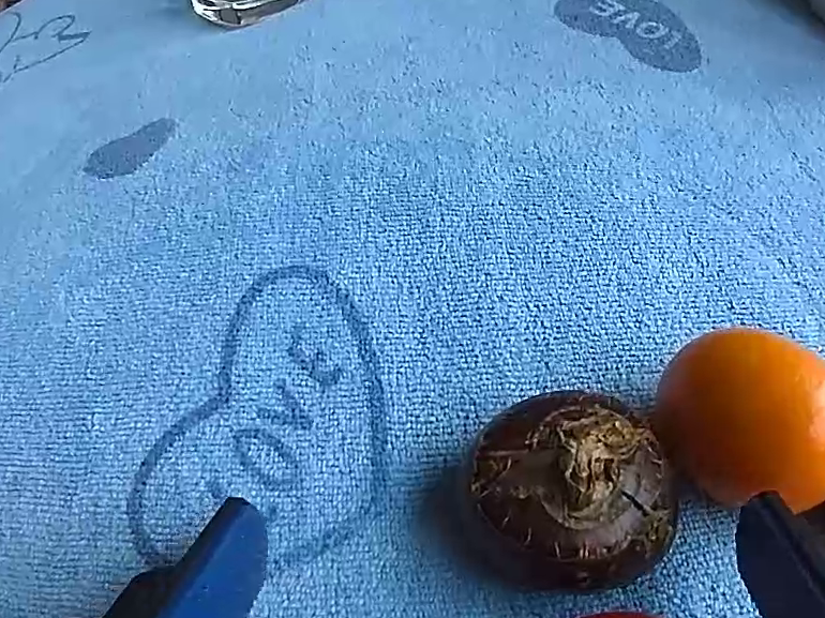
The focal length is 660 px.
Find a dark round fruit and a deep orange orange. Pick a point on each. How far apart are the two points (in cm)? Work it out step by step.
Dark round fruit: at (570, 486), depth ≈ 11.0 cm
Deep orange orange: at (754, 415), depth ≈ 11.6 cm
Offset across the image ≈ 3.7 cm
Depth offset = 11.6 − 11.0 = 0.6 cm
Total distance = √(offset across the image² + depth offset²) = √(3.7² + 0.6²) = 3.7 cm
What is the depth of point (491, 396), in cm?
14.6
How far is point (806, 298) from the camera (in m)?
0.17
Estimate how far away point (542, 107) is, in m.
0.22
